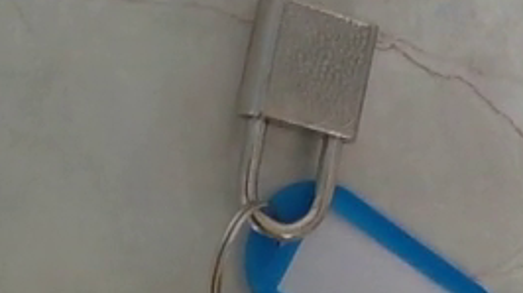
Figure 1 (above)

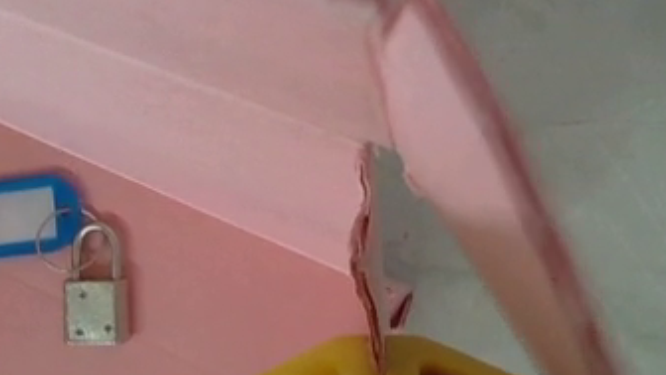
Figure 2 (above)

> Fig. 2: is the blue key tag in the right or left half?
Left.
